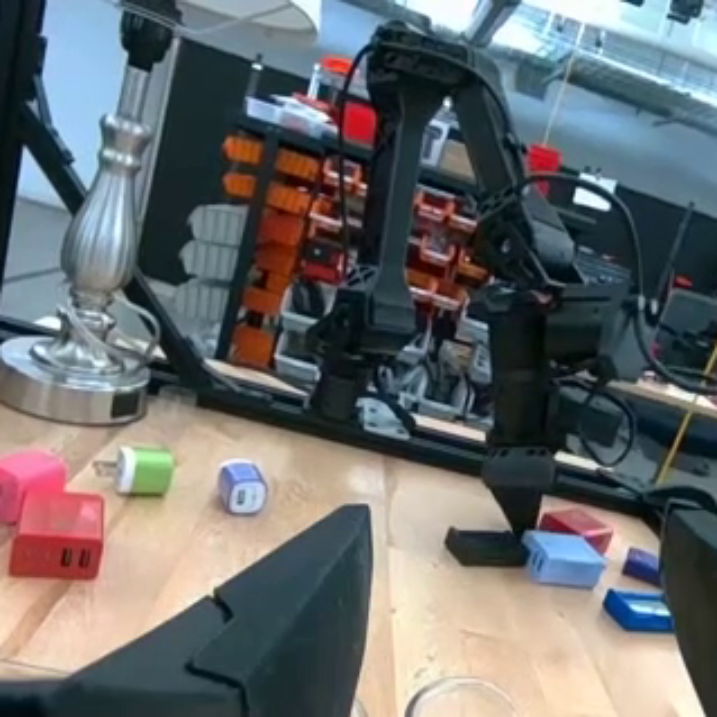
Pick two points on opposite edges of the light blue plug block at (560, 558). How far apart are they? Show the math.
Physical span: about 5.5 cm
Opposite edges: (531, 555), (602, 564)
Span in pixels = sqrt((602 - 531)^2 + (564 - 555)^2) = 72 px
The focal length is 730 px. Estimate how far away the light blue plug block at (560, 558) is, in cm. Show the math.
Distance = focal length * physical span / span in pixels = 730 * 5.5 / 72 = 55.8 cm
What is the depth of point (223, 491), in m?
0.526
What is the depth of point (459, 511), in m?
0.649
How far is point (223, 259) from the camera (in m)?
2.530
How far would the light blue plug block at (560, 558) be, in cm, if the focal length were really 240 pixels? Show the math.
Distance = focal length * physical span / span in pixels = 240 * 5.5 / 72 = 18.3 cm
